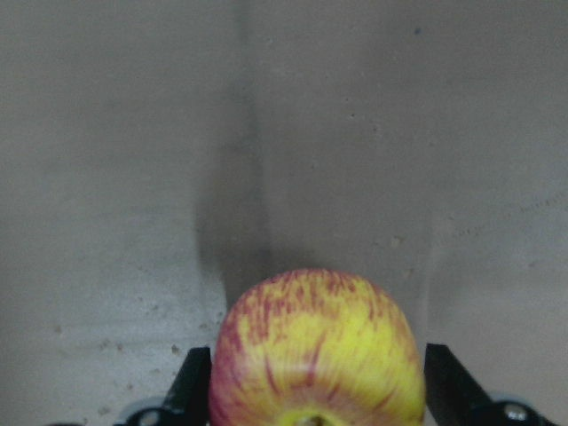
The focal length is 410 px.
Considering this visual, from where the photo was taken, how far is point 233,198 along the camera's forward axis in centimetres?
15.0

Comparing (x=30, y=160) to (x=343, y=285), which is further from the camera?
(x=30, y=160)

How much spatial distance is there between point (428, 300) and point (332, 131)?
75 millimetres

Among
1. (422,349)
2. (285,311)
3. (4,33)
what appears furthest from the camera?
(422,349)

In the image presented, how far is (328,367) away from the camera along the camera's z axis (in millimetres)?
100

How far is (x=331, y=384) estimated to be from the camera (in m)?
0.100

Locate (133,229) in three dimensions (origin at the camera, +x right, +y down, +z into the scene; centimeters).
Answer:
(-5.7, 0.7, 15.1)

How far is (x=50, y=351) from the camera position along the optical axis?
158mm

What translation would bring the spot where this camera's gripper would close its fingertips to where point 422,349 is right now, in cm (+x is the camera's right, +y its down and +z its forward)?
(4.3, -0.4, 0.5)

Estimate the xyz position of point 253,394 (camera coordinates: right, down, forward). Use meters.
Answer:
(-0.009, 0.045, 0.101)

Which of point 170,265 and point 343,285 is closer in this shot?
point 343,285

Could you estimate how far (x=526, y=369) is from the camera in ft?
0.548

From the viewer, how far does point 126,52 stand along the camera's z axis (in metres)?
0.141

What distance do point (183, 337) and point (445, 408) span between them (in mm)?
96

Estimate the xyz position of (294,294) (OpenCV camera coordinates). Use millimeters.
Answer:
(1, 23, 110)

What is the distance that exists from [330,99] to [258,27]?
0.035m

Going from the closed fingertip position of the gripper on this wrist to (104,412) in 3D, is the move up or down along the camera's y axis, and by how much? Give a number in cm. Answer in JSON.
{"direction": "down", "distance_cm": 2.1}

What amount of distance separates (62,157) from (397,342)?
0.127m

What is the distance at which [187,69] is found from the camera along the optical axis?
5.61 inches

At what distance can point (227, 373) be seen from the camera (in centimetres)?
10.6

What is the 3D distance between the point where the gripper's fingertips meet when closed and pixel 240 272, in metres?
0.047

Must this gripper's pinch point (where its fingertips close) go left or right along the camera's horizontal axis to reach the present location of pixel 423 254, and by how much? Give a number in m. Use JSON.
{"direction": "right", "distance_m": 0.041}

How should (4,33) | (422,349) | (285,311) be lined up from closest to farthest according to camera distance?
1. (285,311)
2. (4,33)
3. (422,349)

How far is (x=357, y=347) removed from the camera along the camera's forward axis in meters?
0.101

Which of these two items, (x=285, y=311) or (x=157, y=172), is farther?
(x=157, y=172)

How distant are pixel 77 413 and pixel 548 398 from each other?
0.192 meters

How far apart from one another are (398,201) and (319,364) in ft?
0.245
